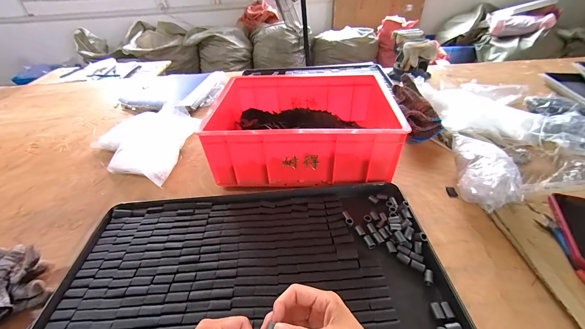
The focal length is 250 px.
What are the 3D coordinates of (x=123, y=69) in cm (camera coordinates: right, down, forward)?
(-93.4, -52.4, 137.1)

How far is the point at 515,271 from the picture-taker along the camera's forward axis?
390 millimetres

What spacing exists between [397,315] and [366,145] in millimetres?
277

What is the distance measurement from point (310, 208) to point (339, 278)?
0.144m

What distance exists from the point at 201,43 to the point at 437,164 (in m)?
2.261

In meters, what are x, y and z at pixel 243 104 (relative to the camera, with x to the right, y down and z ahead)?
(-0.141, -0.172, 0.717)

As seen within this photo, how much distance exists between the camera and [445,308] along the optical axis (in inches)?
13.68

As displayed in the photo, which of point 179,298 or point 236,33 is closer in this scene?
point 179,298

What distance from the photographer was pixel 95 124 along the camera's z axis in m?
0.839

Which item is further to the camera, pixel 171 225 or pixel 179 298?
pixel 171 225

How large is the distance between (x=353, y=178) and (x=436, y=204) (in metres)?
0.170

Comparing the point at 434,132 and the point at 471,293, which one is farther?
the point at 434,132

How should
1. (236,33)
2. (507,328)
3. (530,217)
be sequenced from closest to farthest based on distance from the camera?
(507,328)
(530,217)
(236,33)

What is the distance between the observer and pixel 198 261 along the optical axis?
0.416 metres

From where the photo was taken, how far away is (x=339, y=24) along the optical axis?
8.453 ft

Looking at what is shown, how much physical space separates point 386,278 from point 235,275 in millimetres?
235

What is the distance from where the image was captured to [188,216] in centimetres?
48.9

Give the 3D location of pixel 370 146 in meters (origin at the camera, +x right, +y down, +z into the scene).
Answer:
(0.148, -0.033, 0.472)

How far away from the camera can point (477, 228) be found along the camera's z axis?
454 millimetres

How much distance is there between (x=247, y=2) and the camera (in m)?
2.405

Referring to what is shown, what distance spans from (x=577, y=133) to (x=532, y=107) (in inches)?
7.60

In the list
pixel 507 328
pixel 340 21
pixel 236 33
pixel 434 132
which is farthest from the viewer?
pixel 340 21

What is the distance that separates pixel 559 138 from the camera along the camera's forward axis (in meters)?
0.604
